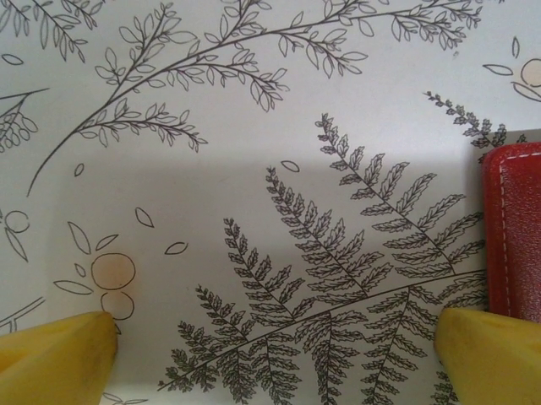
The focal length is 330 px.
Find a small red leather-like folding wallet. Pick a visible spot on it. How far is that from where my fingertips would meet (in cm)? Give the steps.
Where the fingertips would meet: at (279, 323), depth: about 9.4 cm
Small red leather-like folding wallet: at (511, 168), depth: about 8.1 cm
Ahead = object depth - fingertip depth = 8.1 - 9.4 = -1.3 cm
Right of the fingertips: about 5.7 cm
Down from the fingertips: about -4.3 cm
Distance = sqrt(ahead^2 + right^2 + down^2) = sqrt((-1.3)^2 + 5.7^2 + (-4.3)^2) = 7.3 cm
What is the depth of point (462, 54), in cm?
8.5
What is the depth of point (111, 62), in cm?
8.7
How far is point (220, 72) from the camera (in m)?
0.087
